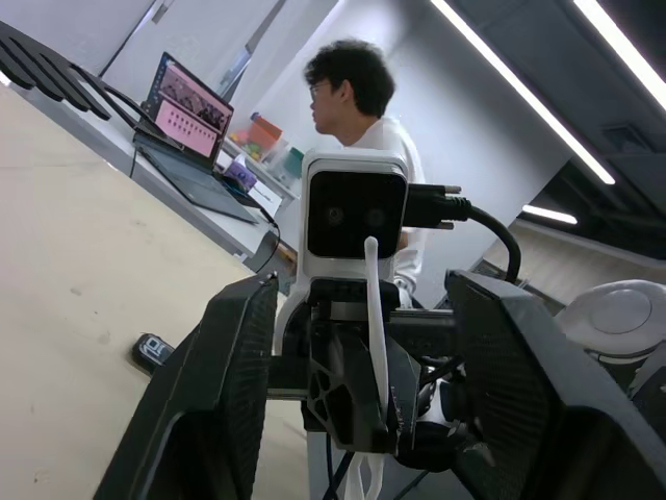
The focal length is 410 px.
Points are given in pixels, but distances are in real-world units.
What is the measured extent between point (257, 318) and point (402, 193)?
0.112m

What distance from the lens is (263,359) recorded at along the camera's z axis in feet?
0.273

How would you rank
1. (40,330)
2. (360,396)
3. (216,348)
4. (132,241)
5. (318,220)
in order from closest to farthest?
(216,348), (360,396), (318,220), (40,330), (132,241)

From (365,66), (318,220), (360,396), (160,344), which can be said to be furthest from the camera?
(365,66)

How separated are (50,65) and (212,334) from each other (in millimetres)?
1164

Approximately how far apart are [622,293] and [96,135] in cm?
95.9

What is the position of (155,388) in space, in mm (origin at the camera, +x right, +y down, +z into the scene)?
(-27, 21, 63)

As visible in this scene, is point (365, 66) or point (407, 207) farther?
point (365, 66)

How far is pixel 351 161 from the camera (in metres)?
0.172

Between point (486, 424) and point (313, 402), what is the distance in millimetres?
87

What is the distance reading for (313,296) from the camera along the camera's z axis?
7.01 inches

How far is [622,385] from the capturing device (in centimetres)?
23.7

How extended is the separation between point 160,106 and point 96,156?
0.538m

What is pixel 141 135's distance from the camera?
99.3 centimetres

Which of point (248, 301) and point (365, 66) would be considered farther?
point (365, 66)

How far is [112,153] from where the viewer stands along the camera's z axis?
0.872 metres

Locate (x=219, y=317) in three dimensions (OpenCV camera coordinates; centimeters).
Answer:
(-2.0, 1.2, 7.3)

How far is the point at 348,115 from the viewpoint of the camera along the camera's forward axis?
3.701 feet

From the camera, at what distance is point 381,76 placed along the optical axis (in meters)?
1.099

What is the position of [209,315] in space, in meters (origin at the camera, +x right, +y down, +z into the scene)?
(-0.022, 0.012, 0.074)

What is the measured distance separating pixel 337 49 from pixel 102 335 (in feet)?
3.294

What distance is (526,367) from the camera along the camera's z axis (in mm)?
64

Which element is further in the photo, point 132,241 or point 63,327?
point 132,241
